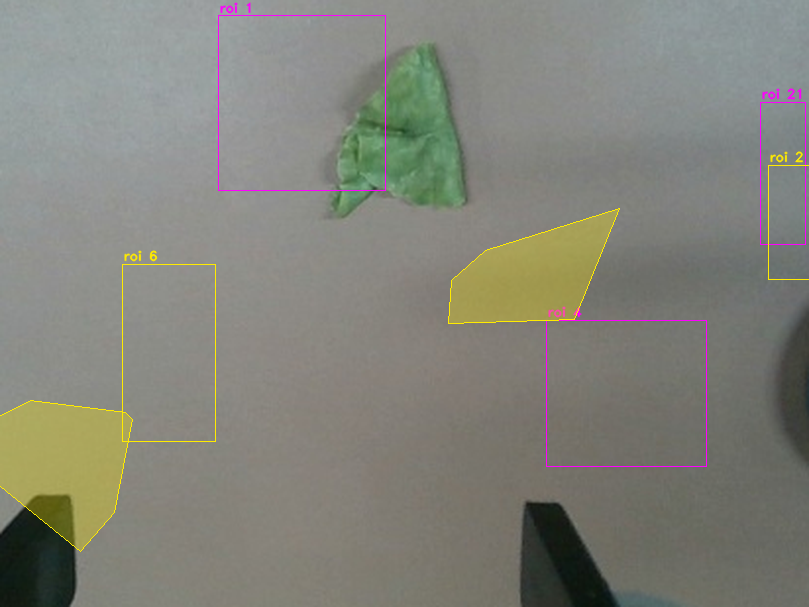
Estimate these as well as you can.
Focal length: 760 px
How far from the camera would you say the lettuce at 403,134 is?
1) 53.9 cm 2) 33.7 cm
1
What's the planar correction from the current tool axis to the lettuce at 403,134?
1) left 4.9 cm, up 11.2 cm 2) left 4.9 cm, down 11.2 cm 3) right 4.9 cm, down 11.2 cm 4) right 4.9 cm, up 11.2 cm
4
